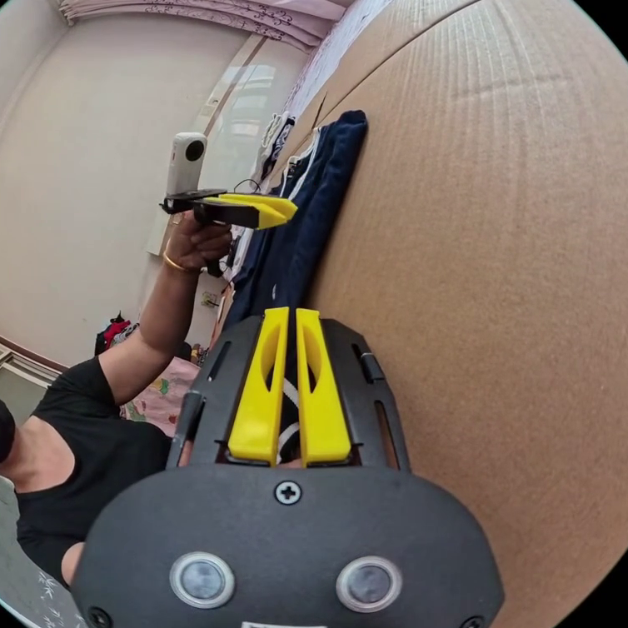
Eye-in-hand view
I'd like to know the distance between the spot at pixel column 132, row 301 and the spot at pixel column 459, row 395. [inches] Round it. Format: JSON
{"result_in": 98}
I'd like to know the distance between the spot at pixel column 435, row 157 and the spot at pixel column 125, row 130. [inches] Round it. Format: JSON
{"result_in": 108}
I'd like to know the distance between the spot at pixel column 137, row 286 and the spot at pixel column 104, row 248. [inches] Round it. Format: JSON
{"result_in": 20}
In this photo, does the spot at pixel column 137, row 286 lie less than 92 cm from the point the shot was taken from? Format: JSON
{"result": false}
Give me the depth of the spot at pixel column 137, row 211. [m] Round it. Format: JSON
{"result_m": 1.63}
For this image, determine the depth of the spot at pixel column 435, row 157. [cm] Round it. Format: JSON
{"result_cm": 14}
